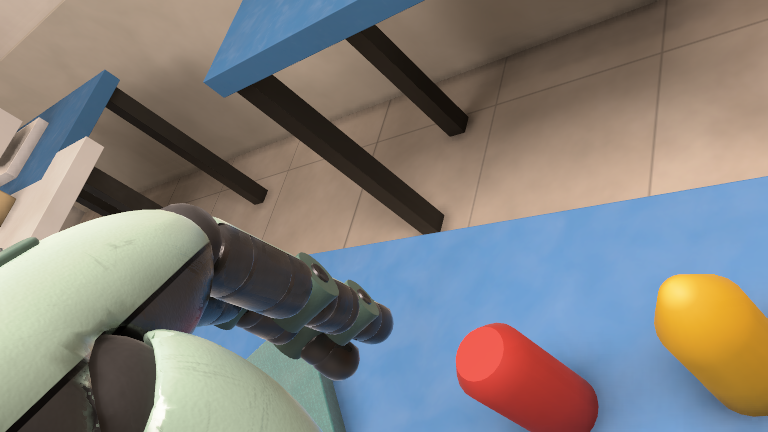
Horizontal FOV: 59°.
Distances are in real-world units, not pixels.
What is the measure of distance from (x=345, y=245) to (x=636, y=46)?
1.032m

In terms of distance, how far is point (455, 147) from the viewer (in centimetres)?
203.6

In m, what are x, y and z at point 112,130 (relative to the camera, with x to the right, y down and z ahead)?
(-1.289, -0.406, 3.202)

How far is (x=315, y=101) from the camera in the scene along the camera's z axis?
256.5 centimetres

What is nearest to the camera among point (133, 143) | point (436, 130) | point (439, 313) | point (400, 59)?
point (439, 313)

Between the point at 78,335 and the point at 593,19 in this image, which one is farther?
the point at 593,19

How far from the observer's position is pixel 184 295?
0.313 ft

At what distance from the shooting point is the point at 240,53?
141.9cm

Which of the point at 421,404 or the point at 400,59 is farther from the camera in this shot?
the point at 400,59

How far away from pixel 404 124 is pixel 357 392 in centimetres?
170.1

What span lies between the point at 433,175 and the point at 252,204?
997mm

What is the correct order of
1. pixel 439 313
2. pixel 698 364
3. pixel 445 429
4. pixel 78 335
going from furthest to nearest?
pixel 439 313
pixel 445 429
pixel 698 364
pixel 78 335

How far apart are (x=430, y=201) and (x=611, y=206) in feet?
4.648

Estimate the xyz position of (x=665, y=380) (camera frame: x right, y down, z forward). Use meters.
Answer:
(0.194, 0.113, 0.465)

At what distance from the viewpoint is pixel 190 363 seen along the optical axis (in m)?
0.077

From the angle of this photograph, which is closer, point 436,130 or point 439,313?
point 439,313

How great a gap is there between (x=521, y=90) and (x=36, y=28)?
190.3 centimetres

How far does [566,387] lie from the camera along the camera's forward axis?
0.460m

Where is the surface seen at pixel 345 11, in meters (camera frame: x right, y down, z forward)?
(-0.068, -0.359, 1.184)

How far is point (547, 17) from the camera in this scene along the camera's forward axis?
75.30 inches

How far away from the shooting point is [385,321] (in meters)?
0.178

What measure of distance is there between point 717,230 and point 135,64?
256.1 centimetres

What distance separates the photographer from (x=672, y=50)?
164.8 cm
